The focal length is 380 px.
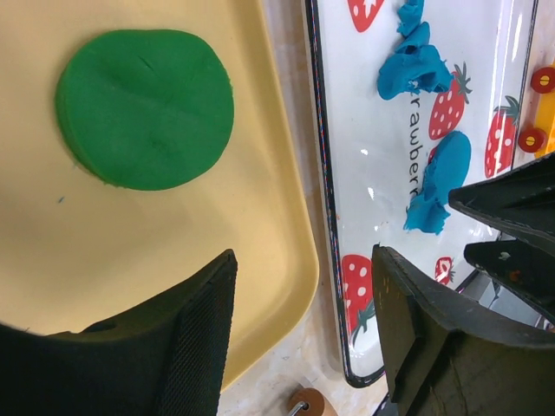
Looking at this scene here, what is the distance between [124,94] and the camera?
0.133 metres

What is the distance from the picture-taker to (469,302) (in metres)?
0.090

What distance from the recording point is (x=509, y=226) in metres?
0.196

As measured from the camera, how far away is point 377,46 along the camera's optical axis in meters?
0.210

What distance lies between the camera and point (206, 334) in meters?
0.100

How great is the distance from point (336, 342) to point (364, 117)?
0.164 metres

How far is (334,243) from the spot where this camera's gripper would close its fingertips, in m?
0.087

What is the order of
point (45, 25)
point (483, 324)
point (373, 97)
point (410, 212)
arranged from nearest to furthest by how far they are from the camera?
point (483, 324) → point (45, 25) → point (373, 97) → point (410, 212)

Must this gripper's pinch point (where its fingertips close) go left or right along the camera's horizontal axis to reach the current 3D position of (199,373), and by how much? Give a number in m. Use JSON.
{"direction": "left", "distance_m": 0.032}

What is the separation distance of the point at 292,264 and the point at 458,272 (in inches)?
9.83

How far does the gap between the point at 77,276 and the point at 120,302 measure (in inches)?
0.84

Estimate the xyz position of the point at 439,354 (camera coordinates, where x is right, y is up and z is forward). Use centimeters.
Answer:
(3.4, -3.1, 7.5)

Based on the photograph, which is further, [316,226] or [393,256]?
[316,226]

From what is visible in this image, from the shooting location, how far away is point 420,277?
0.110m

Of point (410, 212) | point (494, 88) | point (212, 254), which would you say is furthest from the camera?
point (494, 88)

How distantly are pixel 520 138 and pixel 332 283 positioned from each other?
312 mm

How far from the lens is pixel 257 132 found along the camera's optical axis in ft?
0.581

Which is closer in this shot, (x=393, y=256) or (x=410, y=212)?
(x=393, y=256)

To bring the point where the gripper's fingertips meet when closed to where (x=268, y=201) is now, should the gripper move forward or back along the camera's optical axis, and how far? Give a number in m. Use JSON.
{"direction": "forward", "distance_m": 0.045}

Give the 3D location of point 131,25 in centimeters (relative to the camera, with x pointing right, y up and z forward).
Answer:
(-5.0, 6.3, 13.2)

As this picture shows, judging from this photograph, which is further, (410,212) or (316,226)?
(410,212)

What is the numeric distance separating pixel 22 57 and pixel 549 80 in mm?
447

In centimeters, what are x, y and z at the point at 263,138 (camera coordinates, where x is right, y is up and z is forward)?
(-0.6, 3.3, 18.0)

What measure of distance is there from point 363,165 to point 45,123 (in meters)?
0.168

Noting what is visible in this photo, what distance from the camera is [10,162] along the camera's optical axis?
0.404 ft

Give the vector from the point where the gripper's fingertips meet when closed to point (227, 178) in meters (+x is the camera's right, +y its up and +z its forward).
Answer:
(-0.035, 0.033, 0.026)

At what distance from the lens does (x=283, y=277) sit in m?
0.217
